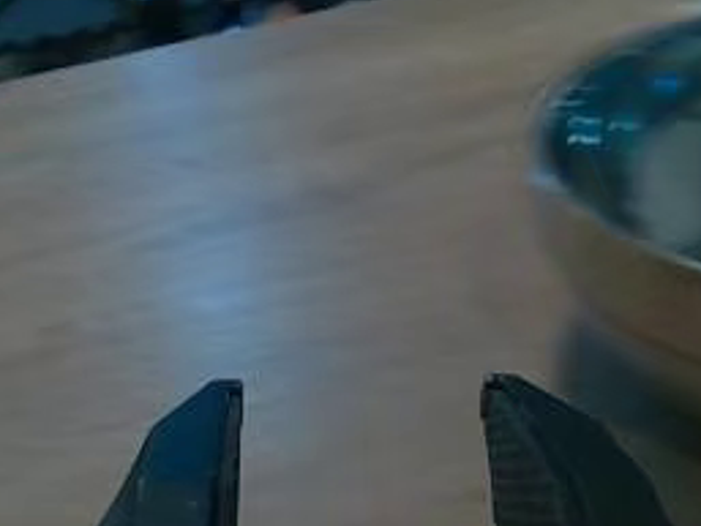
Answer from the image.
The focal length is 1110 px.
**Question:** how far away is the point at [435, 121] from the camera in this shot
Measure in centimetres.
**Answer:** about 43.3 cm

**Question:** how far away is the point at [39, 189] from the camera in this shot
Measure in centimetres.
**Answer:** about 43.1 cm

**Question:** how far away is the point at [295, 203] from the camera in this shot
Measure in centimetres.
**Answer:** about 39.2 cm

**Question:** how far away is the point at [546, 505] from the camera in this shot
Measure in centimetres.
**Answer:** about 8.9 cm

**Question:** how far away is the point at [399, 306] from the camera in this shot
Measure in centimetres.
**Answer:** about 32.6 cm

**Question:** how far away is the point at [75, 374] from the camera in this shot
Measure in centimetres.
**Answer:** about 32.9 cm

